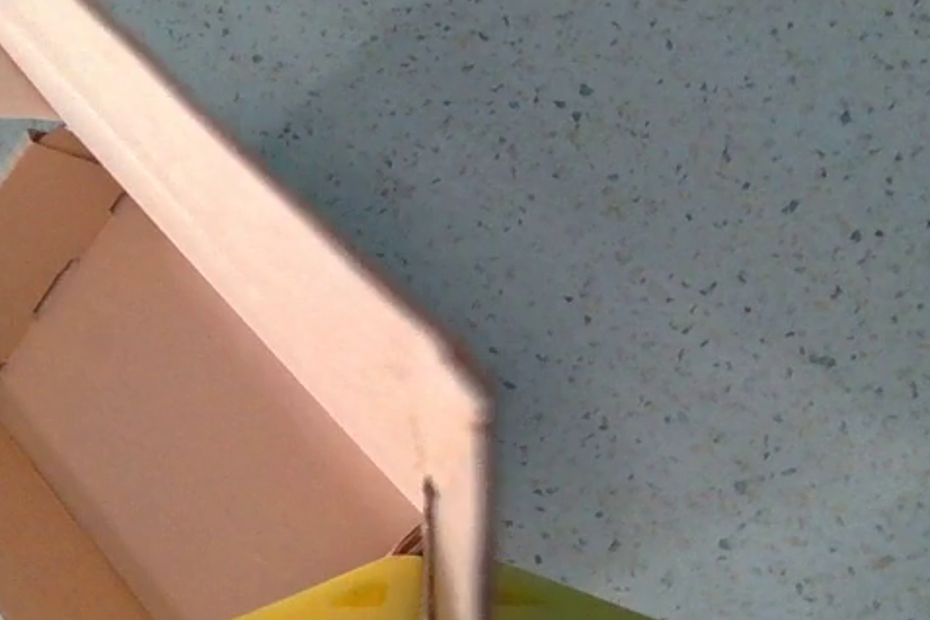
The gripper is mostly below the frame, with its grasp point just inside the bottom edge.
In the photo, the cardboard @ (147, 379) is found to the left of the gripper.
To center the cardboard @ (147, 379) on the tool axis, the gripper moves 9.2 centimeters to the left and 5.6 centimeters down.
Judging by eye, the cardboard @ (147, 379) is 24.5 centimeters from the camera.
